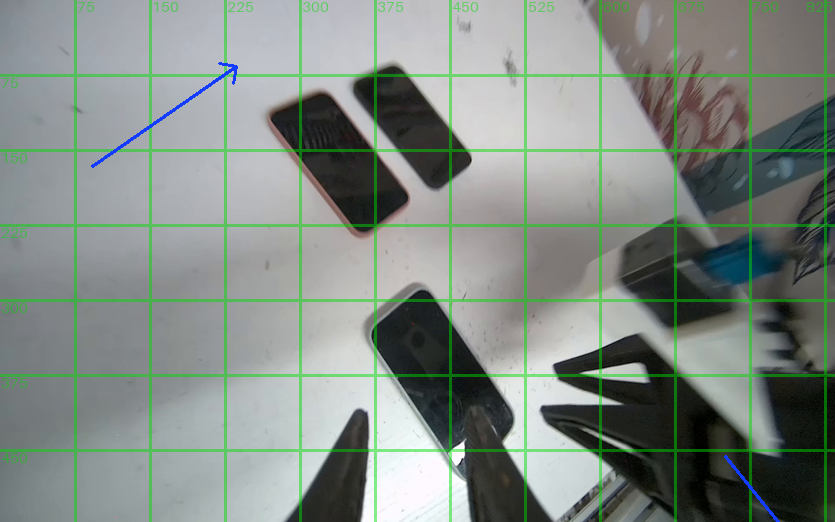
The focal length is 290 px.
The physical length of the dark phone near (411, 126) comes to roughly 5.8 inches.
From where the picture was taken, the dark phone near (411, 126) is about 13.4 inches away.
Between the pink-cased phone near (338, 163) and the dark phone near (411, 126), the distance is 4.0 inches.
